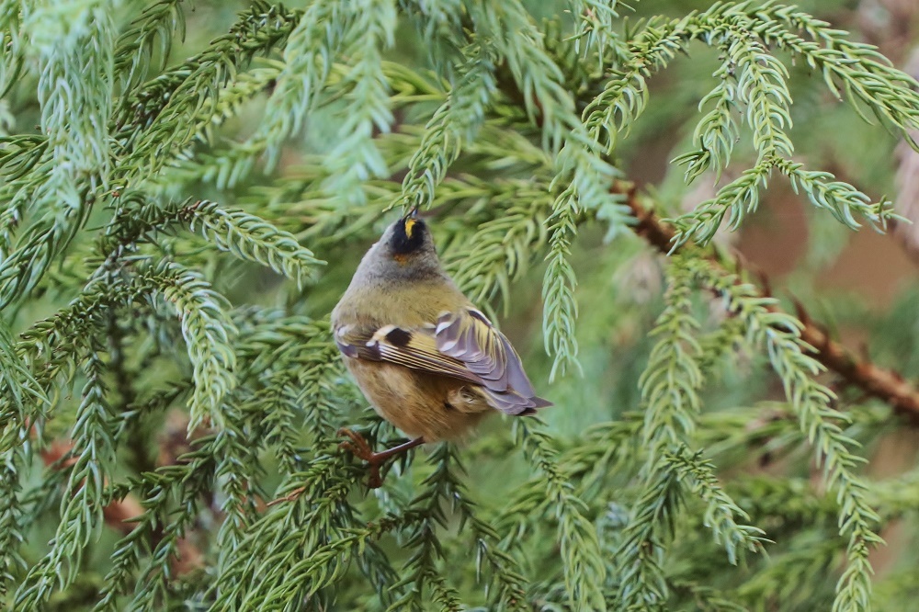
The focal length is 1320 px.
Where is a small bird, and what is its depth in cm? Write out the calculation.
Position in the image: (423, 345)
Edges: (376, 243), (461, 434)
Size in pixels = √((461 - 376)² + (434 - 243)²) = 209 px
Physical size ≈ 5.7 cm
Distance from the camera = focal length · physical size / size in pixels = 1320 · 5.7 / 209 = 36.0 cm
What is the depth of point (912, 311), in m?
0.470
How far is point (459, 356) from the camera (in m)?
0.351
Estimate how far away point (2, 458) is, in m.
0.288
